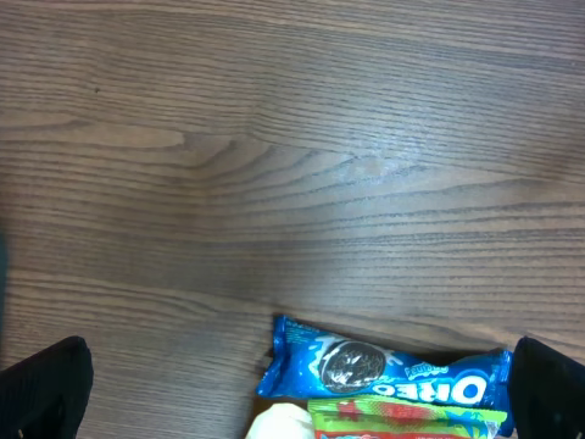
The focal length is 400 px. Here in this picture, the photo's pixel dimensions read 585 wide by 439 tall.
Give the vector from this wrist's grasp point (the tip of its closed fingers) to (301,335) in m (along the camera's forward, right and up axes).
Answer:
(0.196, 0.007, -0.052)

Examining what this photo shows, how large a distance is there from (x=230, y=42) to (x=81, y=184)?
158 millimetres

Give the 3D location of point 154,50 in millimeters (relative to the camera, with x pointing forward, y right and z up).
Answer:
(296, -104, 127)

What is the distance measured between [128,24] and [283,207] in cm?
17.9

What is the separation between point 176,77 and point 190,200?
93mm

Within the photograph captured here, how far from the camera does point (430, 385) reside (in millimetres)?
278

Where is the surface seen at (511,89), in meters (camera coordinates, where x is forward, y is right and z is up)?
(0.299, 0.167, 0.099)

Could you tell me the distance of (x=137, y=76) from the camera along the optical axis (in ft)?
0.977

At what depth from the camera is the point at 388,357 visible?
0.284m

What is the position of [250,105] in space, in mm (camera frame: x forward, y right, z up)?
(300, -32, 86)

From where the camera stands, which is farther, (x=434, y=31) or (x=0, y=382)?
(x=434, y=31)

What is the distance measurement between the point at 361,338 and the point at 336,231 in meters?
0.089

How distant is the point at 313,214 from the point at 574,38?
238 mm

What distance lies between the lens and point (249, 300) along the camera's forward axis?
0.314 metres

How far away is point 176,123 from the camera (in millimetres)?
301

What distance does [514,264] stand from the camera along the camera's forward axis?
0.312 metres

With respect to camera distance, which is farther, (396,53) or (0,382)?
(396,53)

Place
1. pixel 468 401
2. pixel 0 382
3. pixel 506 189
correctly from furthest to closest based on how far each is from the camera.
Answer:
pixel 506 189, pixel 468 401, pixel 0 382

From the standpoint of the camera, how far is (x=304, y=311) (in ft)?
1.034

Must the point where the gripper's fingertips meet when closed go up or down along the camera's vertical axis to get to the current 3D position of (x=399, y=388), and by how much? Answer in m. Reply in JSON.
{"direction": "down", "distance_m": 0.087}

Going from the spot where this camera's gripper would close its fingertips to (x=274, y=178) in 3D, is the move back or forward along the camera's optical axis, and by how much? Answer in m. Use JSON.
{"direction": "forward", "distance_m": 0.210}

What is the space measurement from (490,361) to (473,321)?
3.3 centimetres

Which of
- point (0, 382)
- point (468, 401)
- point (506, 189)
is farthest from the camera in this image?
point (506, 189)

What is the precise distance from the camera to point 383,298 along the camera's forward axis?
0.314 meters

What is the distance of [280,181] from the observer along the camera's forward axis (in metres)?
0.305

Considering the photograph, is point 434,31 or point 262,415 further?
point 262,415

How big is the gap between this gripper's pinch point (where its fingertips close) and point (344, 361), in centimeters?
20.2
